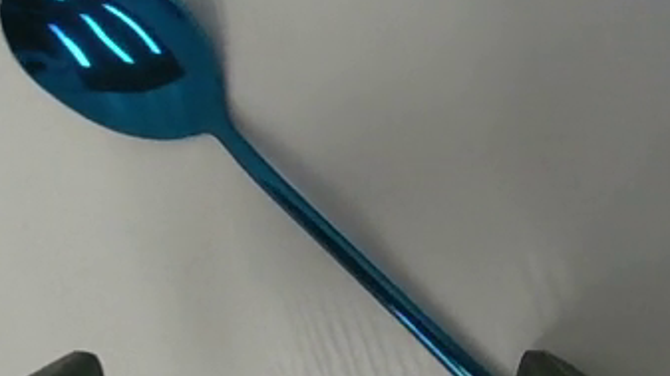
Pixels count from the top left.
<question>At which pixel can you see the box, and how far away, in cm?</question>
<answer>Not found</answer>
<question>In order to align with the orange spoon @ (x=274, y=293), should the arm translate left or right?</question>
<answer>Can't see any orange spoon</answer>
